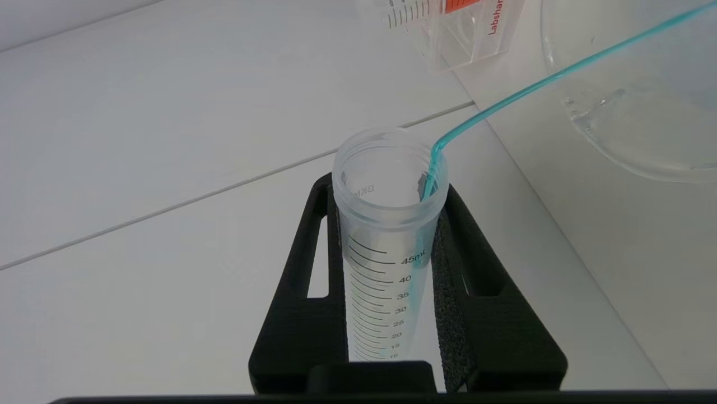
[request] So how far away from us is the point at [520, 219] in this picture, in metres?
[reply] Depth: 0.352 m.
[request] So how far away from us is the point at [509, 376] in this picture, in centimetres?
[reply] It's 6.3 cm away.
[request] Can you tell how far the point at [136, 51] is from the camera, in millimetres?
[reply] It's roughly 539 mm from the lens.
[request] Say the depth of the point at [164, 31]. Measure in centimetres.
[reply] 55.4 cm from the camera.
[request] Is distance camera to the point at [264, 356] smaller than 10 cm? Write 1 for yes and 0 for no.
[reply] 1
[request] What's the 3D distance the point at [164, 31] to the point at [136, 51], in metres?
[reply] 0.053 m
